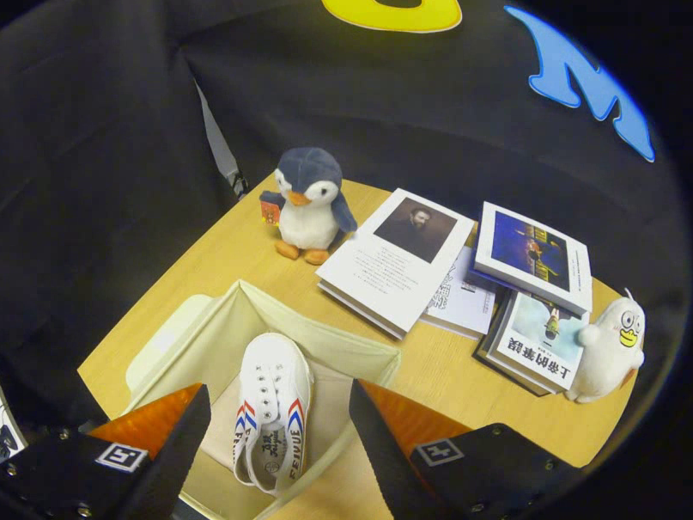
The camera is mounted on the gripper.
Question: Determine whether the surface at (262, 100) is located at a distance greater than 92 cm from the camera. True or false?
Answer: False

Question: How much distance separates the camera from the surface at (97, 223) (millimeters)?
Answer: 623

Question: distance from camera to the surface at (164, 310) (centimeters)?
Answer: 45.8

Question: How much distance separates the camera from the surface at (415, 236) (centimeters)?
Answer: 49.5

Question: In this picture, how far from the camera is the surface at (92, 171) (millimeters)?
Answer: 539

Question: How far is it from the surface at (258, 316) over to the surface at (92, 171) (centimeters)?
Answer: 74.9

